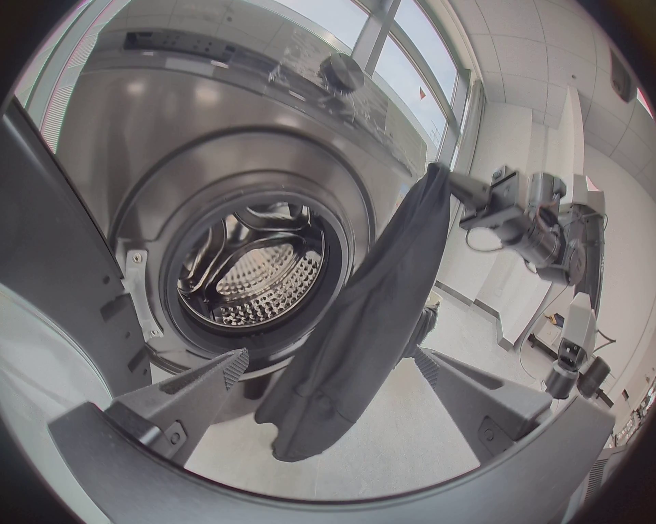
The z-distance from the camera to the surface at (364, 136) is 22.4 cm.
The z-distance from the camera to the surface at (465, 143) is 151.2 cm.
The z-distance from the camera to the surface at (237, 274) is 52.7 cm.
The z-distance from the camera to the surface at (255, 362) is 31.9 cm.
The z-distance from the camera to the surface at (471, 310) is 176.8 cm.
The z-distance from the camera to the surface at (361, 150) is 23.7 cm.
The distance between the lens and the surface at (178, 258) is 16.2 cm.
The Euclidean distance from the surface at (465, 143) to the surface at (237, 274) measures 259.5 cm.
